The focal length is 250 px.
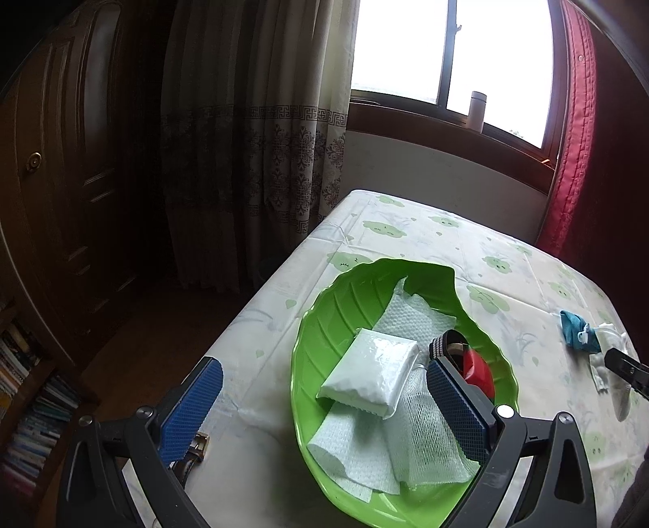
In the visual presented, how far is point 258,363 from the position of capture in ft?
0.632

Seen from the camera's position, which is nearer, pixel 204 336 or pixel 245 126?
pixel 245 126

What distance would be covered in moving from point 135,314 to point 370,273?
4.211 feet

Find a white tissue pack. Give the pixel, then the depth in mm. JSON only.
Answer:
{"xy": [371, 372], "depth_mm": 159}

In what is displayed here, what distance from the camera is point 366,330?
0.206 metres

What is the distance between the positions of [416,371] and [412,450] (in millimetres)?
66

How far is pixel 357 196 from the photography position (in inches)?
19.61

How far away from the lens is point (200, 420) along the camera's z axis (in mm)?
81

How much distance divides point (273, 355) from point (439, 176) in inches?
33.47

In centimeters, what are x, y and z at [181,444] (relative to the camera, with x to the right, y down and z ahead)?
(-5.1, 5.6, 6.4)

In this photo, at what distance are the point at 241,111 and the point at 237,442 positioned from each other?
0.980 metres

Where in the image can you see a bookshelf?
(29,414)

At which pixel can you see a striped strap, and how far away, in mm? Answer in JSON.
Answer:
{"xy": [440, 343], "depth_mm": 183}

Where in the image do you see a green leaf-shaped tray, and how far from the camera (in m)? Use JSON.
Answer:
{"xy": [345, 309], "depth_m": 0.221}

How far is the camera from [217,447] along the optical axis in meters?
0.135

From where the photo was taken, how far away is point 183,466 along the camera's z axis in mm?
110

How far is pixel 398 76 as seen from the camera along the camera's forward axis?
670mm

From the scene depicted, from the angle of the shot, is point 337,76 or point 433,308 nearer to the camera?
point 433,308

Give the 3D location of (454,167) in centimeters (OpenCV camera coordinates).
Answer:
(45.5, -41.8, 72.8)

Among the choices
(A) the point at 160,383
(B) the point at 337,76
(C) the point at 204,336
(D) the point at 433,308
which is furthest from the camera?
(C) the point at 204,336

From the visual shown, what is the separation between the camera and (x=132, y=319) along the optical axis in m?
0.992
